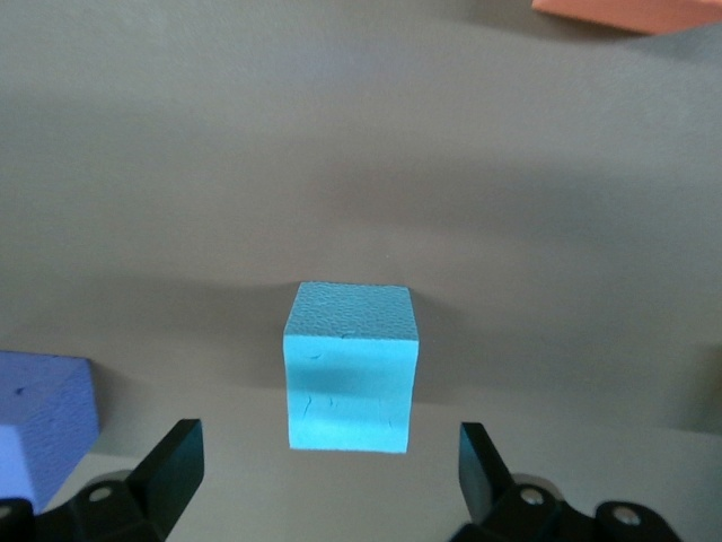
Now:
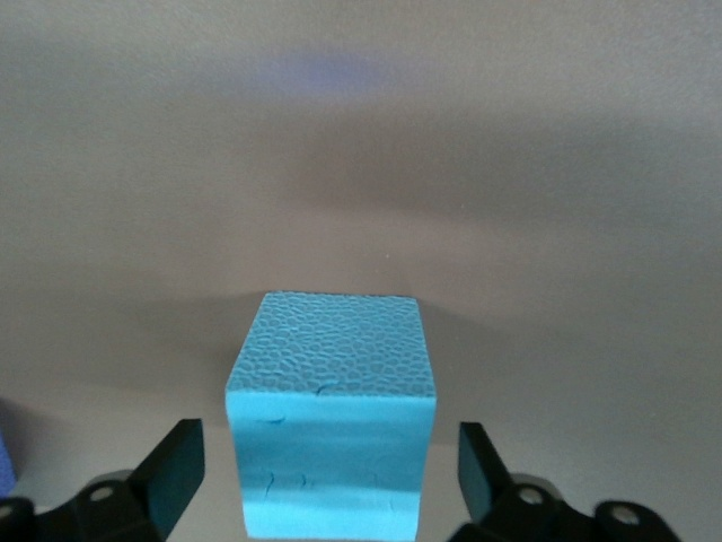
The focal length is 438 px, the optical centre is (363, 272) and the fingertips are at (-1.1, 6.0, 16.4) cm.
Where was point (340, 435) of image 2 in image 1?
[355, 369]
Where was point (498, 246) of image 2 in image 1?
[466, 251]
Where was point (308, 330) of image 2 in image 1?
[333, 304]
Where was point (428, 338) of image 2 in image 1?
[416, 317]
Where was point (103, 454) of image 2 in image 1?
[169, 410]
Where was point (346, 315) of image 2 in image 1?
[359, 296]
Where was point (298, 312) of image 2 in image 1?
[325, 294]
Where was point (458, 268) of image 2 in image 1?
[438, 265]
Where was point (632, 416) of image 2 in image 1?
[571, 380]
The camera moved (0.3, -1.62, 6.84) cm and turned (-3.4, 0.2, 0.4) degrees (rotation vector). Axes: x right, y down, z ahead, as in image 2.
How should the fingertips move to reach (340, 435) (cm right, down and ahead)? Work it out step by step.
Match in image 1: (355, 369)
Lens distortion: small
With the camera's turn undone = (355, 369) rotated by (3.4, -0.2, -0.4) degrees = (354, 342)
Shift in y = 342 - 435 = -93 px
Pixels from centre = 342 - 272 = 70 px
Depth = (focal length * move down - pixels from centre * move ahead) / shift = (438 * (-1.62) - 70 * 6.84) / (-93) = (-709.56 - 478.8) / (-93) = -1188.36 / (-93) = 12.8 cm
Right of the camera = (x - centre x) * depth / focal length = (340 - 363) * 12.8 / 438 = -0.7 cm
Down from the camera = (y - centre y) * depth / focal length = (435 - 272) * 12.8 / 438 = 4.8 cm
Offset = (right, down, depth) - fingertips = (-0.7, 4.8, 12.8) - (-1.1, 6.0, 16.4) = (0.4, -1.2, -3.6) cm
Is that point where the fingertips would close? maybe
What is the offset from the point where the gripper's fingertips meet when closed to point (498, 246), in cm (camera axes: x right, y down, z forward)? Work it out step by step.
Match in image 1: (466, 251)
Lens distortion: small
With the camera's turn undone = (466, 251) rotated by (3.4, -0.2, -0.4) degrees = (465, 224)
Shift in x = 465 - 498 = -33 px
Pixels from centre = 465 - 363 = 102 px
Depth = (focal length * move right - pixels from centre * move ahead) / shift = (438 * 0.3 - 102 * 6.84) / (-33) = (131.4 - 697.68) / (-33) = -566.28 / (-33) = 17.2 cm
Right of the camera = (x - centre x) * depth / focal length = (498 - 363) * 17.2 / 438 = 5.3 cm
Down from the camera = (y - centre y) * depth / focal length = (246 - 272) * 17.2 / 438 = -1.0 cm
Offset = (right, down, depth) - fingertips = (5.3, -1.0, 17.2) - (-1.1, 6.0, 16.4) = (6.4, -7.0, 0.8) cm
Is that point where the fingertips would close? no
